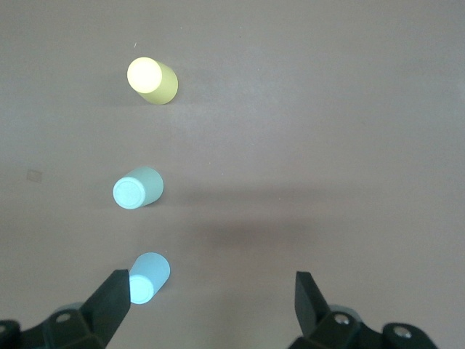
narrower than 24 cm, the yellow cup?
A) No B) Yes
B
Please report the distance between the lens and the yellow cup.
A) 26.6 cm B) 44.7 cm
B
